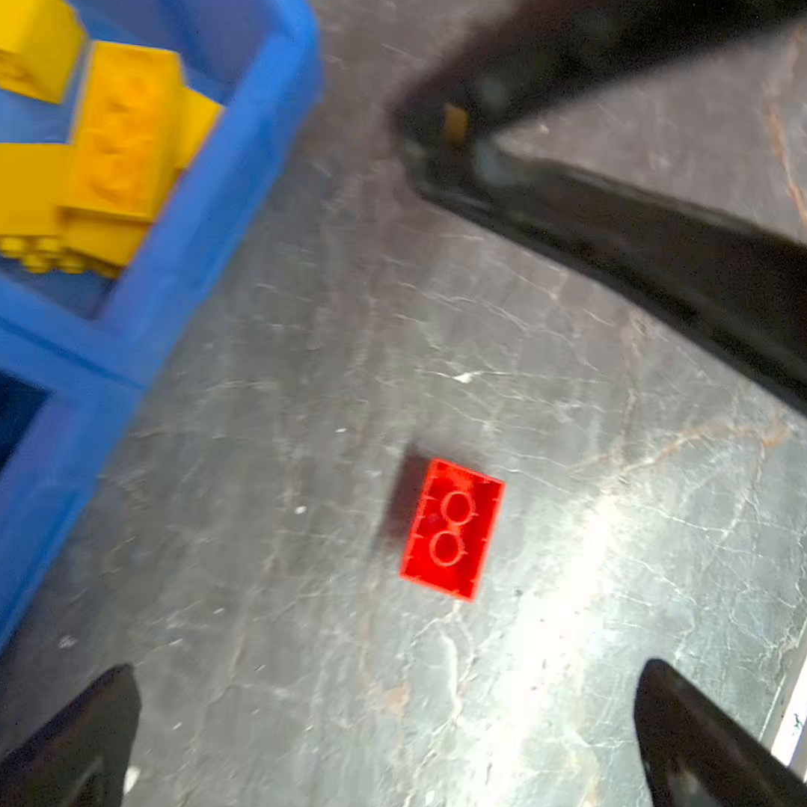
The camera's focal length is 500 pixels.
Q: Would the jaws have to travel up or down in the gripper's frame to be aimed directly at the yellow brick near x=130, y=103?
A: Up.
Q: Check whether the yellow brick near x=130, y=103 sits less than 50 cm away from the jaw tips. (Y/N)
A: Y.
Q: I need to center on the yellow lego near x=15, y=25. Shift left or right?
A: Left.
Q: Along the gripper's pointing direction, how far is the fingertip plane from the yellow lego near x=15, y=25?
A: Roughly 20.2 cm.
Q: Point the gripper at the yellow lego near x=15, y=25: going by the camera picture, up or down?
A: Up.
